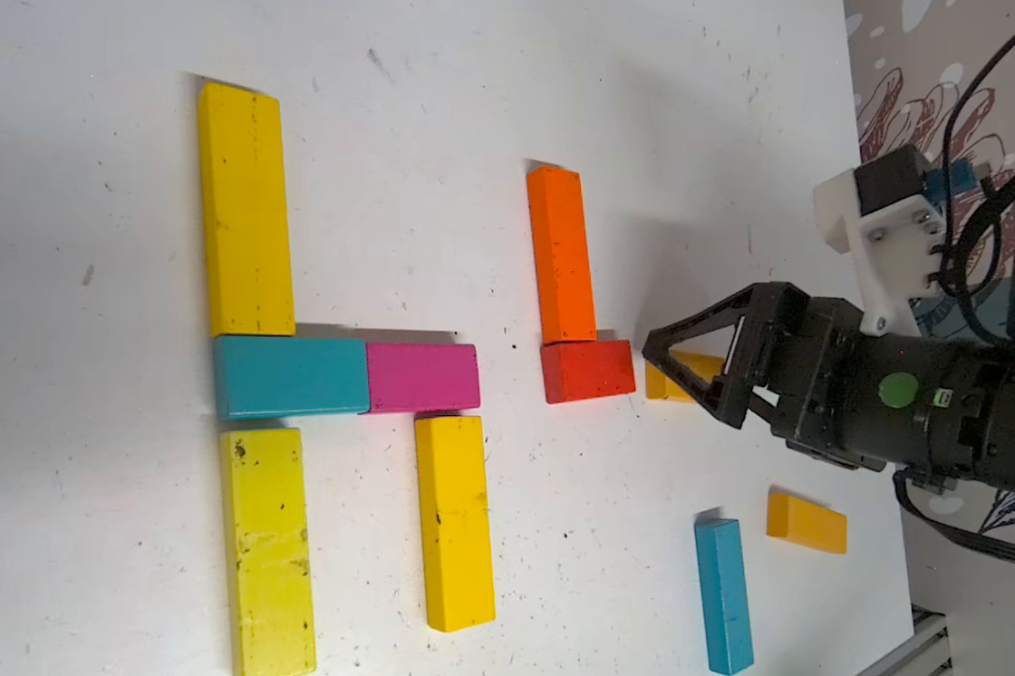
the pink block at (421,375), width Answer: 1.1 in.
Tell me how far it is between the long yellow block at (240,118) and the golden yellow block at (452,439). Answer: 5.9 in.
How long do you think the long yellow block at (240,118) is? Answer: 3.5 in.
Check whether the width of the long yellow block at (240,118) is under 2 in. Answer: Yes.
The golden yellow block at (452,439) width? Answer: 1.2 in.
